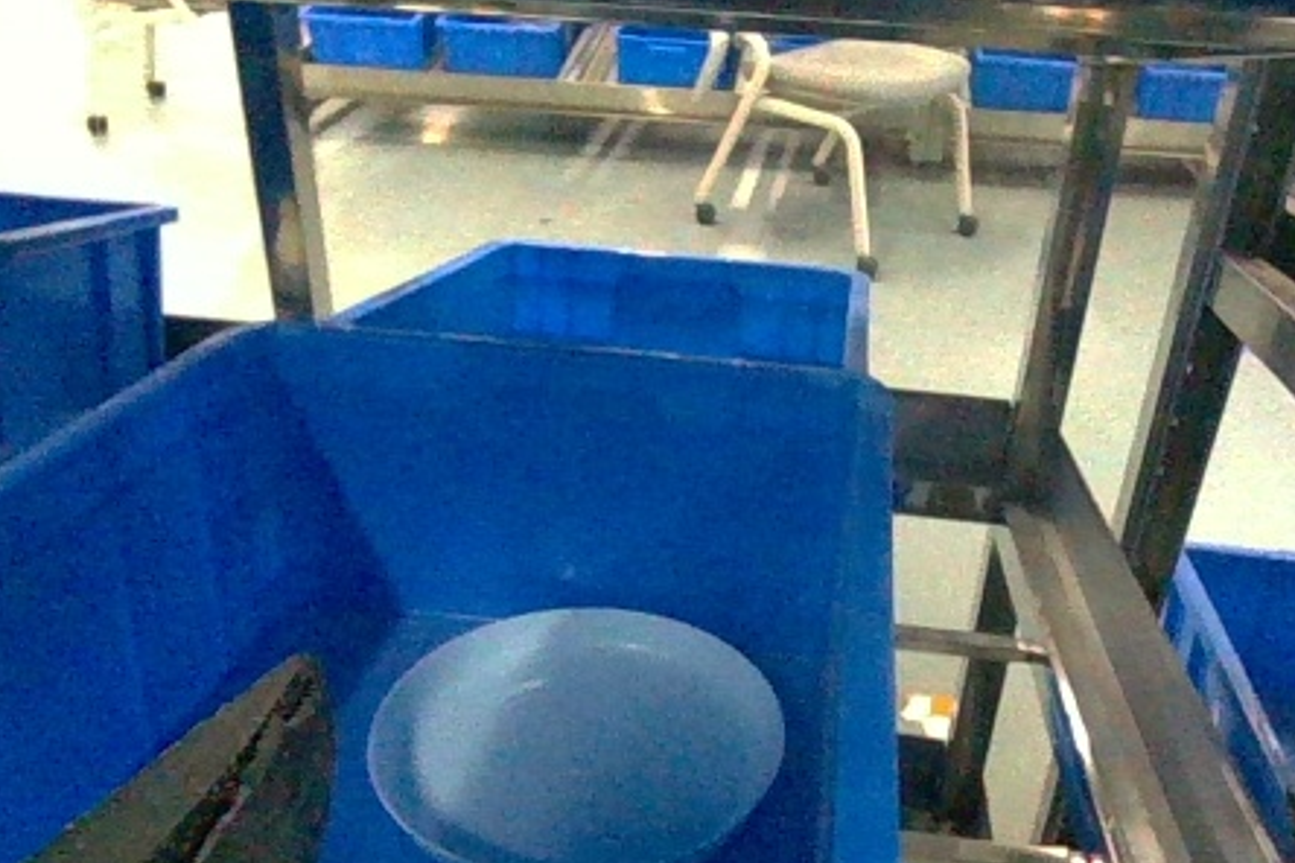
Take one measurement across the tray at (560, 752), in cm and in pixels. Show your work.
Actual size: about 18.4 cm
Edges: (366, 752), (783, 752)
Size in pixels = 783 - 366 = 417 px
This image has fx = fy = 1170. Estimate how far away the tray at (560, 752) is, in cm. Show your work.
Depth = focal length * actual size / size in pixels = 1170 * 18.4 / 417 = 51.6 cm
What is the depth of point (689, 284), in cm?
103.1
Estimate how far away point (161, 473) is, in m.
0.510
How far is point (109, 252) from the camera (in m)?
1.005
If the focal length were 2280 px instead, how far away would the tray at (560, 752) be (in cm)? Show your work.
Depth = focal length * actual size / size in pixels = 2280 * 18.4 / 417 = 100.6 cm
